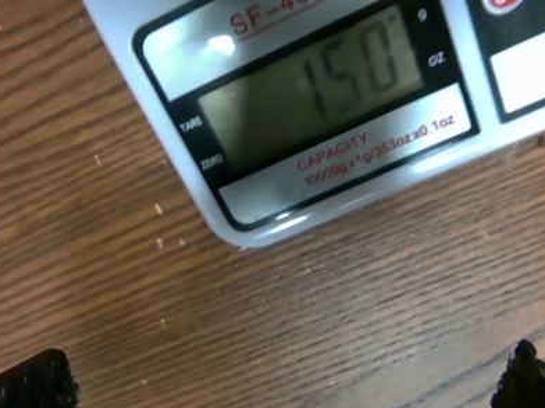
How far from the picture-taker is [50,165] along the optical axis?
138mm

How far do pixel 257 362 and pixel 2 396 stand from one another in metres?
0.087

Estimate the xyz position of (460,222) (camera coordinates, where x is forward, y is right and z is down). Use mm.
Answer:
(132, 57, 6)

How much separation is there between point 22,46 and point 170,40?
0.052 metres

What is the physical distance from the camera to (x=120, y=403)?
15.8cm

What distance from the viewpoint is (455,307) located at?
13.9cm

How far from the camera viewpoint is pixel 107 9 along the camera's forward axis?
0.345 feet

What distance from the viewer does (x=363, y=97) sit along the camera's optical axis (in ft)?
0.360

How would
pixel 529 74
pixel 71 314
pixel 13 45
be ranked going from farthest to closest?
pixel 71 314, pixel 13 45, pixel 529 74

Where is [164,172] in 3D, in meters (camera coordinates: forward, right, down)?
(0.136, -0.032, -0.009)

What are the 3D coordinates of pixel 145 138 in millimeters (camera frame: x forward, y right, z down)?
(134, -37, -19)

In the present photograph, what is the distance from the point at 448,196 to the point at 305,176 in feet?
0.150

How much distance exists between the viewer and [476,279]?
0.447 ft

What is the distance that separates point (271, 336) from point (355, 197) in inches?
2.26

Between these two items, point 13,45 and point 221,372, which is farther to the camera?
point 221,372

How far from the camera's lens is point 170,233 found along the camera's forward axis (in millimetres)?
141

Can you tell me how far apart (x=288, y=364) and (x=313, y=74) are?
9.4 centimetres

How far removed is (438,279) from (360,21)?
0.263 feet

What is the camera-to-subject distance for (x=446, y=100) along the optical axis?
0.357 feet

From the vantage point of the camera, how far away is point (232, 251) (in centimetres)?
14.1

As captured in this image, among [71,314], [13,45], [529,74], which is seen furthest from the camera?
[71,314]

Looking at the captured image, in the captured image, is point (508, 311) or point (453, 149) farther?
point (508, 311)
